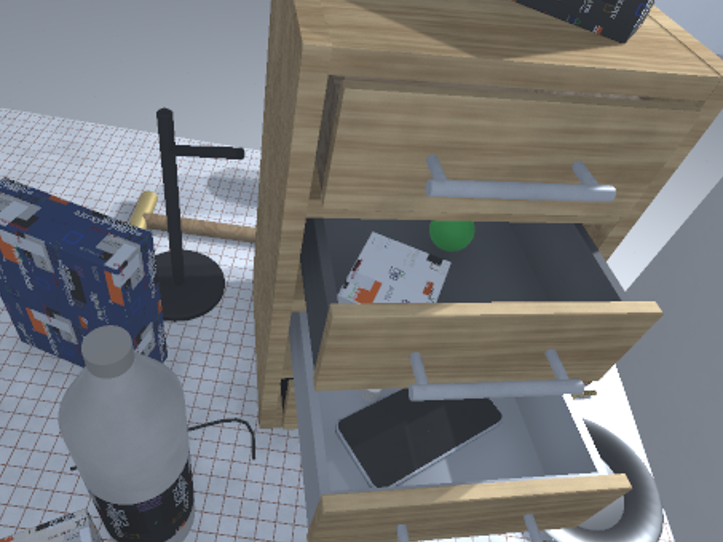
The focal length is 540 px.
**Question:** Depth check: is the bottle located at (x=131, y=443) in front of the phone located at (x=410, y=434) from the camera's point of view?
**Answer:** yes

**Question:** Of pixel (x=211, y=206) and pixel (x=412, y=177), which is a longer way from the camera?
**Answer:** pixel (x=211, y=206)

**Question:** State how much farther from the camera pixel (x=592, y=286) is than pixel (x=620, y=306). (Unit: cm)
**Answer:** 6.3 cm

**Question:** Give me the range from the camera to pixel (x=213, y=284). (Unit: cm)
**Answer:** 75.6 cm

**Question:** Q: distance between pixel (x=620, y=306) and the box located at (x=393, y=274) (cm)?
**Answer:** 17.2 cm

**Question:** For this image, determine the depth of pixel (x=72, y=51). (Unit: cm)
**Answer:** 244.8 cm

**Question:** What distance is the box located at (x=393, y=274) from the camera at (cm)?
**Answer:** 47.2 cm

**Question:** Determine whether pixel (x=551, y=525) is positioned at a distance of less than 30 cm from the camera.
**Answer:** no

